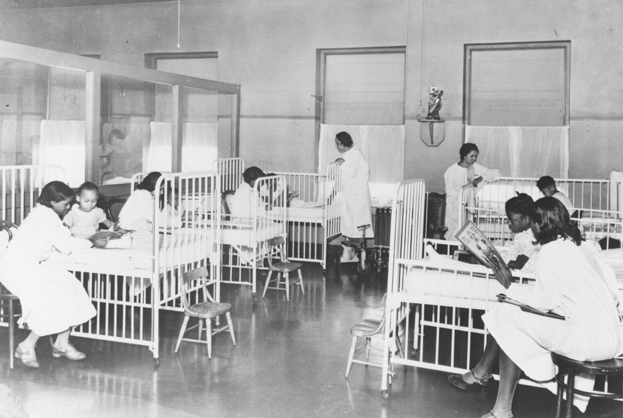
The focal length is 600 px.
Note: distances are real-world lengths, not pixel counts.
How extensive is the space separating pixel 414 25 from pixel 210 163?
142 inches

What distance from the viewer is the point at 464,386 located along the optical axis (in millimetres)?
4008

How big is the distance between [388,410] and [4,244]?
3.17m

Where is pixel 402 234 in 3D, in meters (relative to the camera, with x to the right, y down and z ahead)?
(0.67, 0.19, 4.48)

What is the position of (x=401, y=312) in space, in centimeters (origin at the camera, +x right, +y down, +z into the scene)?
(67, 77, 450)

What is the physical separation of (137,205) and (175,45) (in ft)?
16.9

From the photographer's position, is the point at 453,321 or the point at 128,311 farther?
the point at 128,311

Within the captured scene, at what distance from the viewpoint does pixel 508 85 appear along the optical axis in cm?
853

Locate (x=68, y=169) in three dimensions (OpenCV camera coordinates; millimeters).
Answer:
(-2673, -434, 6641)

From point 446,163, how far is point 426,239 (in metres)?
4.03

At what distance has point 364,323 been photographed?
430 centimetres

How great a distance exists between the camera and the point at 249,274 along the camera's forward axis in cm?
705

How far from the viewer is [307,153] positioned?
950 cm

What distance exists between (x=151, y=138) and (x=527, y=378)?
18.7 feet

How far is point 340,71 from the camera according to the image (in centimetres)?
938

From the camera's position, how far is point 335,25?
30.0 feet

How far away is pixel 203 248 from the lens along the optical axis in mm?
5207

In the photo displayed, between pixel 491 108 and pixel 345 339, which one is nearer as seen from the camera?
pixel 345 339

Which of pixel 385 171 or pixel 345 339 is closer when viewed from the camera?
pixel 345 339

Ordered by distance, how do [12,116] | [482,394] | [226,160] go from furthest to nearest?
[226,160] → [12,116] → [482,394]

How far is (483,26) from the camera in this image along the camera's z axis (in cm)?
846

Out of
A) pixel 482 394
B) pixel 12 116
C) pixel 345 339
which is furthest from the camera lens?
pixel 12 116

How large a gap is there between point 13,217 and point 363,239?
420 centimetres
